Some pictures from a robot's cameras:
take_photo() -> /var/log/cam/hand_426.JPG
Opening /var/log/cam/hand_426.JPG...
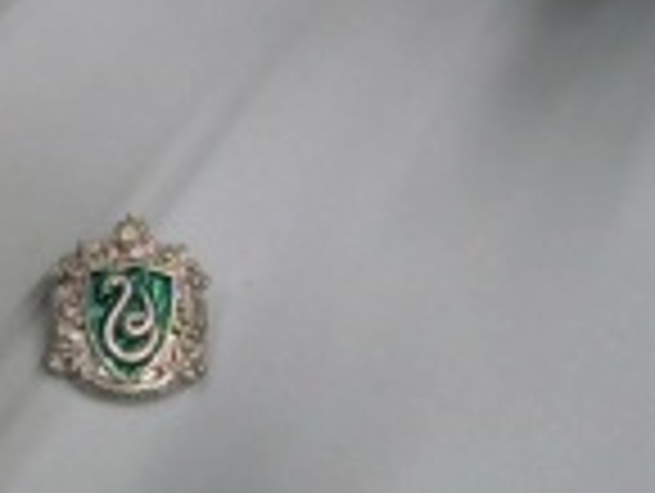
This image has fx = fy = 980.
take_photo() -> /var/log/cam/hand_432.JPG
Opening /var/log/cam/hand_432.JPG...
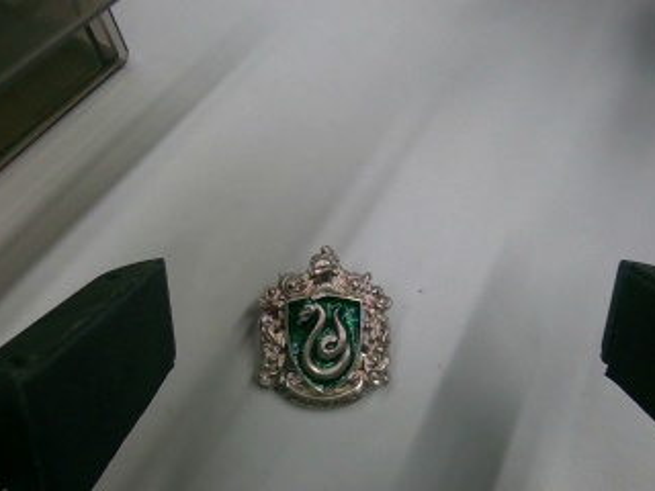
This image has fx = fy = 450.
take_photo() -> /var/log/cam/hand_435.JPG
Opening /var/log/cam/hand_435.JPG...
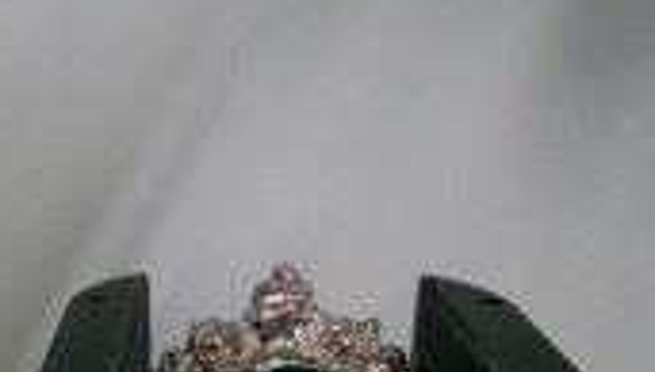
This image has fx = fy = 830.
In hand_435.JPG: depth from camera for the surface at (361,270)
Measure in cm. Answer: 16.4 centimeters
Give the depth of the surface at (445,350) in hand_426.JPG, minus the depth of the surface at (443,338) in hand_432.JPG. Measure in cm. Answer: 11.2 centimeters
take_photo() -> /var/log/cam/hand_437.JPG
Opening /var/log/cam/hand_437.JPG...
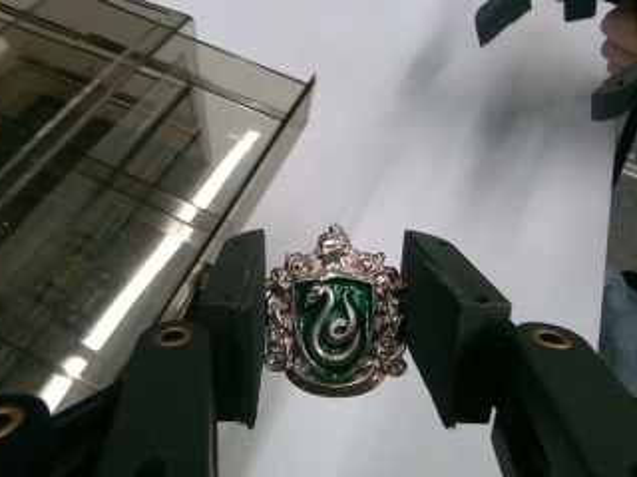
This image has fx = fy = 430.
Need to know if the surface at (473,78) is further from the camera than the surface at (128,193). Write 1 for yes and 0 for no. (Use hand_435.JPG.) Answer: 1
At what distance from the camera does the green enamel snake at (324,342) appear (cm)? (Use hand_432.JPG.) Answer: 11.2 centimeters
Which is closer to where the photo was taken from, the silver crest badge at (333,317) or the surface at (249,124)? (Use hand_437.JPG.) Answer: the silver crest badge at (333,317)
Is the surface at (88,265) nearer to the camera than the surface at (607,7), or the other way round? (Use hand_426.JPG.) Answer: the surface at (88,265)
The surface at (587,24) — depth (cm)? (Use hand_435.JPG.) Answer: 21.1 centimeters
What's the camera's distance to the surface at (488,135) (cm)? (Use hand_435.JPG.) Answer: 18.7 centimeters
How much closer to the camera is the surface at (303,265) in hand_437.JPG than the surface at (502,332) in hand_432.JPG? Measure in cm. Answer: 3.9 centimeters
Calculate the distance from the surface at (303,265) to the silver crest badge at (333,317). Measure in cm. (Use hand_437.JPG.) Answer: 1.2 centimeters
